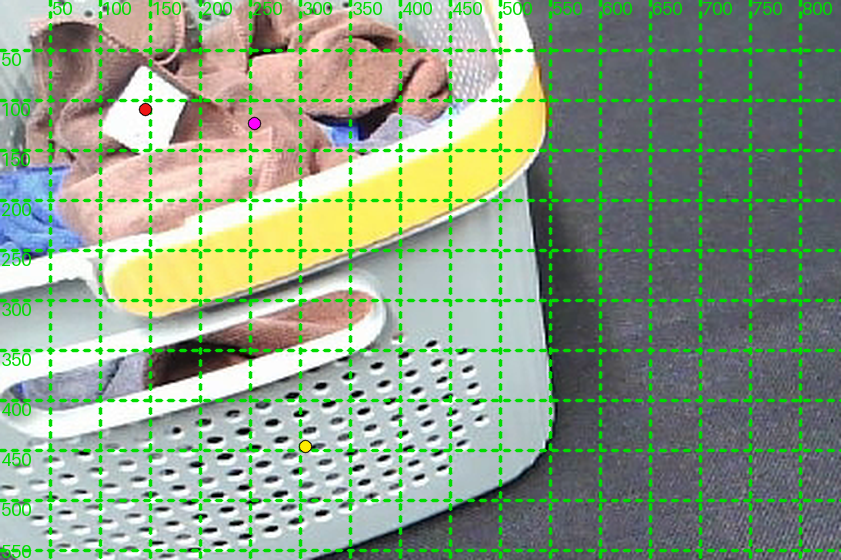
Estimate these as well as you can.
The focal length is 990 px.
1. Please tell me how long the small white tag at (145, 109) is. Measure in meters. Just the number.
0.035
